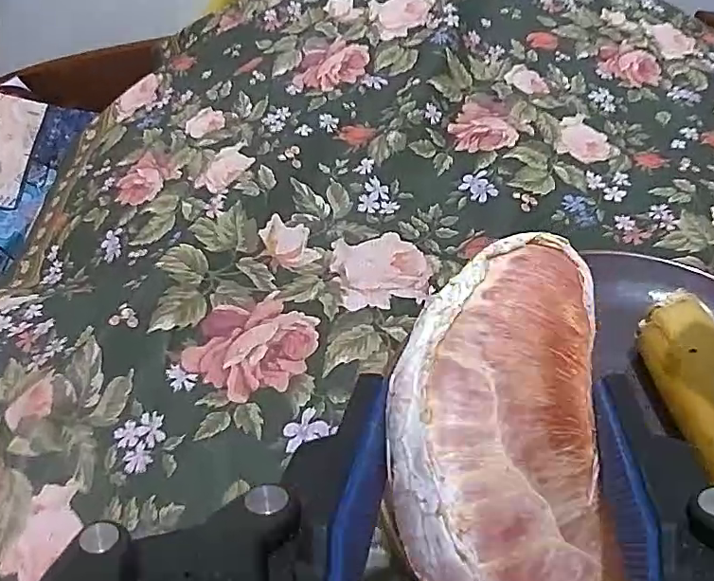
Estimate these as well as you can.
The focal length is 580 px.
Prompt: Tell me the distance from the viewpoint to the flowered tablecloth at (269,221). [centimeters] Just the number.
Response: 32

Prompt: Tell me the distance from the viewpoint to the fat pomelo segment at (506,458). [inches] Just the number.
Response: 4

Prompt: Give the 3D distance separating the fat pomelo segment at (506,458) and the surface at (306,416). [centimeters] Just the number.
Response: 14

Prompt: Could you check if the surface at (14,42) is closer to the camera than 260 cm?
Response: Yes.

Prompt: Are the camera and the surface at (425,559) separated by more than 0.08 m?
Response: Yes.

